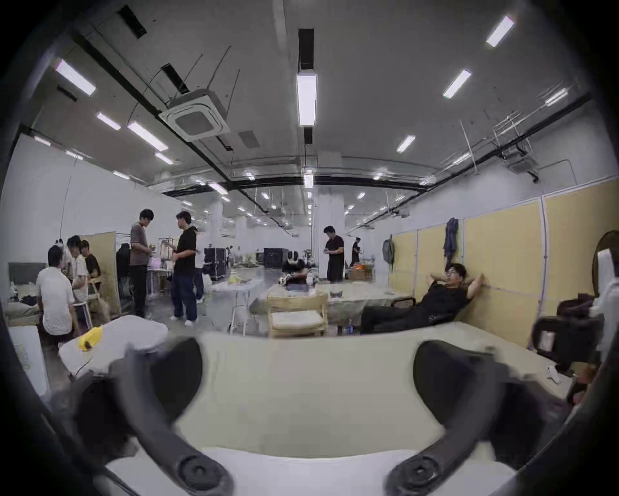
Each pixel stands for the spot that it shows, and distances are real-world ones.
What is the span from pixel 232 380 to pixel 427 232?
2.69 meters

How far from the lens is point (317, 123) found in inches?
205.44

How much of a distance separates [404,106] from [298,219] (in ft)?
20.61

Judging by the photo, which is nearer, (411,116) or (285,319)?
(285,319)

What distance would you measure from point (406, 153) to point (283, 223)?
6.33 metres

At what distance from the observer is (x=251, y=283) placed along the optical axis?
1968mm

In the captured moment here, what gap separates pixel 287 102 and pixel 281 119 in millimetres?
808

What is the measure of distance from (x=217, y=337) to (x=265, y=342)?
1.137 feet

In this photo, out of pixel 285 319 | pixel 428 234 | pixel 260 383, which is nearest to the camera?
pixel 260 383

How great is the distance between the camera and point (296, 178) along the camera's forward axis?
6426 mm

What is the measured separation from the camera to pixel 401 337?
105.0 cm

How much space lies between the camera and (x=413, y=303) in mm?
1707

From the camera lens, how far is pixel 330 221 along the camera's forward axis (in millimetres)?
7005

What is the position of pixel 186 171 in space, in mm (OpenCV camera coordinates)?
(-5715, -3590, 6805)

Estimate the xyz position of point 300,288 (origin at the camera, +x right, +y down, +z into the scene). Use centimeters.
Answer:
(-13.9, 61.5, 280.8)

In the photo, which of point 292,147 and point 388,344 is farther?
point 292,147

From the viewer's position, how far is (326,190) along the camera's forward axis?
23.131ft

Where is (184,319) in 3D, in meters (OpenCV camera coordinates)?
(-2.037, 1.152, 2.413)

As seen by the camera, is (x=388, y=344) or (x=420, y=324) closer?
(x=388, y=344)

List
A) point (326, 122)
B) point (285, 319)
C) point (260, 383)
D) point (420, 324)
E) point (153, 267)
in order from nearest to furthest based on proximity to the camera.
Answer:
point (260, 383) < point (420, 324) < point (285, 319) < point (153, 267) < point (326, 122)

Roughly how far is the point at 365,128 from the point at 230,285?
250.20 inches

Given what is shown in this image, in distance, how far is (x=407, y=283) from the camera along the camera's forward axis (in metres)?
2.68

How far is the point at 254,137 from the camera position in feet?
18.95
